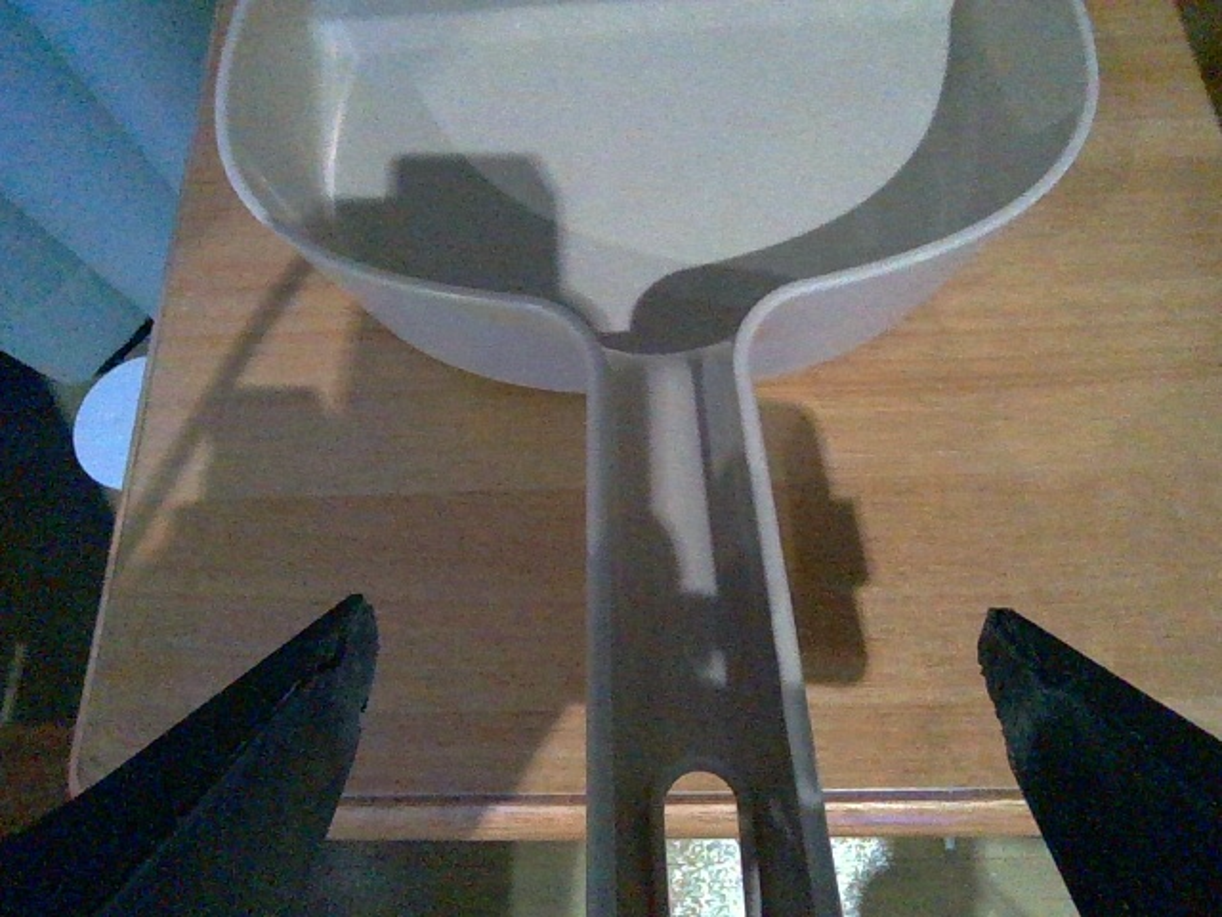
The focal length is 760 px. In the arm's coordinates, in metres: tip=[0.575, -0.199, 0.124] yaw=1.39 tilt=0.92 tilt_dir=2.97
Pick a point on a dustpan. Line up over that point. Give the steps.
Dustpan: pixel (631, 155)
Spot straight below the gripper: (663, 656)
Offset right in the picture ≈ -0.005 m
Offset up in the picture ≈ 0.161 m
Picture right, in the arm's axes = (cos(yaw), sin(yaw)) = (cos(1.39), sin(1.39)) = (0.180, 0.984)
Picture up, in the arm's axes = (-sin(yaw), cos(yaw)) = (-0.984, 0.180)
Move = offset right · picture right + offset up · picture up = -0.005 · (0.180, 0.984) + 0.161 · (-0.984, 0.180) = (-0.159, 0.024) m
Target = tip + move = (0.575, -0.199) + (-0.159, 0.024) = (0.416, -0.175) m
Distance to move = √((-0.159)² + 0.024²) = 0.161 m
Lined up before the move (within 0.02 m)? 0.161 ≥ 0.02, so no
